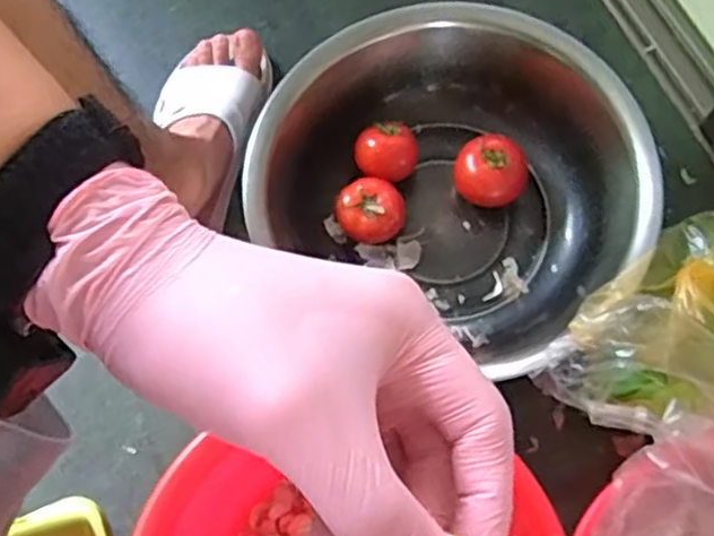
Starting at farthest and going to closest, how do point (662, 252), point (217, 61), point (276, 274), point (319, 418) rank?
point (217, 61), point (662, 252), point (276, 274), point (319, 418)

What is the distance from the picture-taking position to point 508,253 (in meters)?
0.80

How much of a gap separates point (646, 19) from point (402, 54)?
32.7 centimetres

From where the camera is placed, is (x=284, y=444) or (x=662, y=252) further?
(x=662, y=252)

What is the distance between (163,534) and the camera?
0.62m

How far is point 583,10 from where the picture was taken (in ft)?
2.98

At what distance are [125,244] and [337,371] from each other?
0.07 metres

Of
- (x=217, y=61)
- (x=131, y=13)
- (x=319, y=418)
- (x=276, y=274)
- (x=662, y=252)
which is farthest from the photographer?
(x=131, y=13)

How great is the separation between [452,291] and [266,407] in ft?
1.98

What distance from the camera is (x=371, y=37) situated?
772mm

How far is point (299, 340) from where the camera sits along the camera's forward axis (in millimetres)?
203

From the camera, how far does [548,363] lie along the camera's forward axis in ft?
2.11

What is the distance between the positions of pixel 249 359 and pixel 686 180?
730mm

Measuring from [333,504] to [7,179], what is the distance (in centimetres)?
12.7

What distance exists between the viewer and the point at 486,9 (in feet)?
2.52

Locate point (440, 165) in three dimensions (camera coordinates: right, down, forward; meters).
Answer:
(0.091, -0.112, 0.839)

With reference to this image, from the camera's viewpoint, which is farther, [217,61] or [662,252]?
[217,61]

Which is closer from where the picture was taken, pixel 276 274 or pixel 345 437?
pixel 345 437

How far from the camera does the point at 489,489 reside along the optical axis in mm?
216

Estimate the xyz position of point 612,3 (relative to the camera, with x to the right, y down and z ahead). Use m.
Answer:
(0.303, -0.313, 0.912)

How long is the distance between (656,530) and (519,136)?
41.9 cm

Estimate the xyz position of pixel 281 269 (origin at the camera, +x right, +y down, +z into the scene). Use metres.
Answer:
(-0.022, 0.000, 0.223)

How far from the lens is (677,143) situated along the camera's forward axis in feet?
2.76
